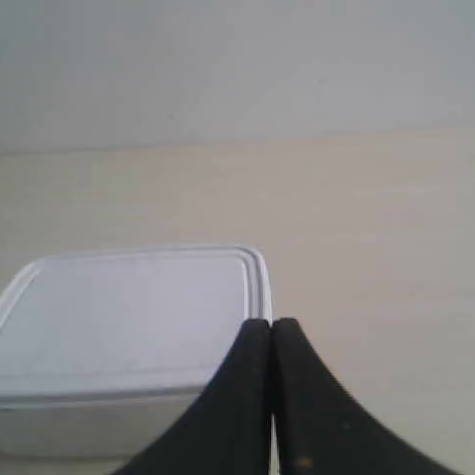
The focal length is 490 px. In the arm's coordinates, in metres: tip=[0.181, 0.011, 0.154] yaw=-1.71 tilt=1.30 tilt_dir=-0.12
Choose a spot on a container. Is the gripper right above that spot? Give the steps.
Container: pixel (95, 348)
Spot straight below the gripper: below the picture
Gap right in the picture ≈ -0.110 m
Gap up in the picture ≈ 0.119 m
Picture right, in the arm's axes = (cos(yaw), sin(yaw)) = (cos(-1.71), sin(-1.71)) = (-0.139, -0.990)
Picture up, in the arm's axes = (-sin(yaw), cos(yaw)) = (0.990, -0.139)
Move = gap right × picture right + gap up × picture up = -0.110 × (-0.139, -0.990) + 0.119 × (0.990, -0.139) = (0.133, 0.092) m
Target = tip + move = (0.181, 0.011) + (0.133, 0.092) = (0.314, 0.103) m
Length of the move = √(0.133² + 0.092²) = 0.162 m
Lined up (within 0.02 m)? 0.162 ≥ 0.02, so no
